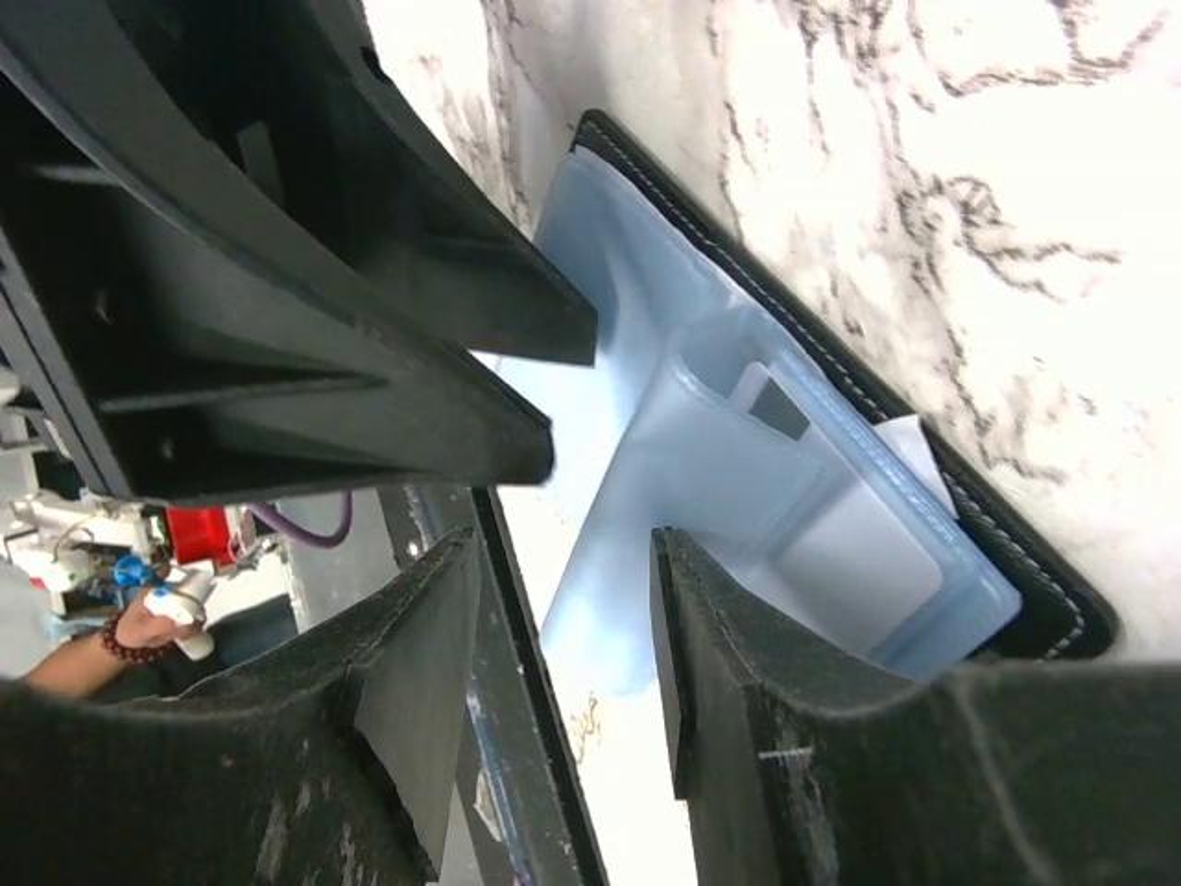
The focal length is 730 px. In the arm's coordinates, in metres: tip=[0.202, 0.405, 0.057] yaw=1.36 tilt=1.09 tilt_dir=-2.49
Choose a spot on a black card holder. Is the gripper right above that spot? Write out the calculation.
Black card holder: pixel (1063, 622)
Where the gripper would land: (601, 534)
Gap right in the image ≈ 0.078 m
Gap up in the image ≈ 0.002 m
Image right, in the arm's axes = (cos(yaw), sin(yaw)) = (cos(1.36), sin(1.36)) = (0.209, 0.978)
Image up, in the arm's axes = (-sin(yaw), cos(yaw)) = (-0.978, 0.209)
Move = gap right × image right + gap up × image up = 0.078 × (0.209, 0.978) + 0.002 × (-0.978, 0.209) = (0.014, 0.077) m
Target = tip + move = (0.202, 0.405) + (0.014, 0.077) = (0.216, 0.482) m
Distance to move = √(0.014² + 0.077²) = 0.078 m
Lined up (within 0.02 m)? 0.078 ≥ 0.02, so no
